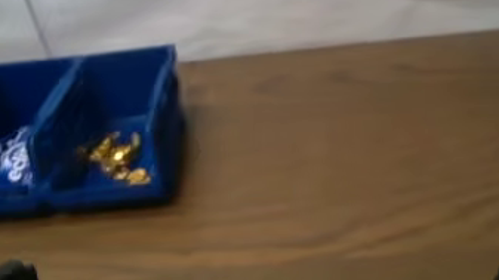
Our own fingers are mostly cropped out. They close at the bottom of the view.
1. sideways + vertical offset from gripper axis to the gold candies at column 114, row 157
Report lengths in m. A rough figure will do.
0.16 meters to the left and 0.18 meters down
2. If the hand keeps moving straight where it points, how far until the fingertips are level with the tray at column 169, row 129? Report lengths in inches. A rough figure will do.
12 inches
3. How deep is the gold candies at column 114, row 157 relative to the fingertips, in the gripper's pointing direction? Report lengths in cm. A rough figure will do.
32 centimeters
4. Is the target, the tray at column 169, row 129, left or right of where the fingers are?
left
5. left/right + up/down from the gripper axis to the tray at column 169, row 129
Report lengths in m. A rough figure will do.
0.10 meters to the left and 0.14 meters down
